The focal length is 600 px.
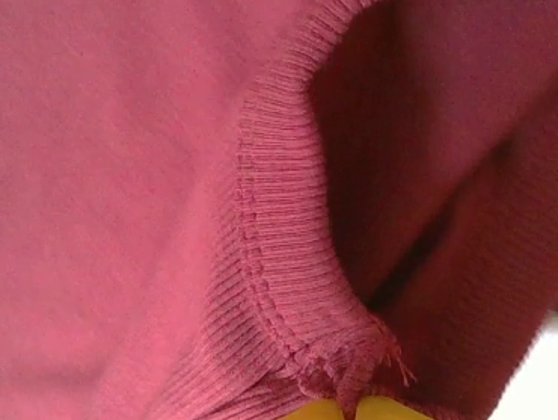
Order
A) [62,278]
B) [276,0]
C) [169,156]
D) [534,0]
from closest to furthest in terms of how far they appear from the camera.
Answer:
[534,0] → [276,0] → [169,156] → [62,278]

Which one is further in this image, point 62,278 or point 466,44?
point 62,278

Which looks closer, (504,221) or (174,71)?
(504,221)

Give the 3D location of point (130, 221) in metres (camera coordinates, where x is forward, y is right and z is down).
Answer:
(0.154, -0.037, 0.003)

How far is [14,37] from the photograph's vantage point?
16.3 cm

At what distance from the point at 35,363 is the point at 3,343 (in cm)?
1.5

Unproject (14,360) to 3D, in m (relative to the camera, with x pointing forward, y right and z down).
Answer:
(0.188, -0.080, 0.046)

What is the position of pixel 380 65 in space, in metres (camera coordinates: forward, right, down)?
(0.107, 0.018, -0.026)

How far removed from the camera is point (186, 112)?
0.137m

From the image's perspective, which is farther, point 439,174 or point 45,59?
point 45,59

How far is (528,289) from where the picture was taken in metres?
0.099

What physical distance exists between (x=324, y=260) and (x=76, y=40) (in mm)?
91

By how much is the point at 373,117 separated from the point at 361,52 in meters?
0.012

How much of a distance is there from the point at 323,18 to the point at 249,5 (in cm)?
3.5

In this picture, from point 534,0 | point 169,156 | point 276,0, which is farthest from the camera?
point 169,156

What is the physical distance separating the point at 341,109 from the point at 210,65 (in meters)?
0.035

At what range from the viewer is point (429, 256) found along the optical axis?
0.358ft

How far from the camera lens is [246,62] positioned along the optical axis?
12.6 centimetres

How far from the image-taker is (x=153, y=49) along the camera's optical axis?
13.9 cm

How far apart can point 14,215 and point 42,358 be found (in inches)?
1.68

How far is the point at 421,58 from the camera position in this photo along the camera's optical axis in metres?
0.103

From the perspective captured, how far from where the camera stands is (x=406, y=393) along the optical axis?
10.2cm

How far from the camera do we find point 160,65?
139 mm
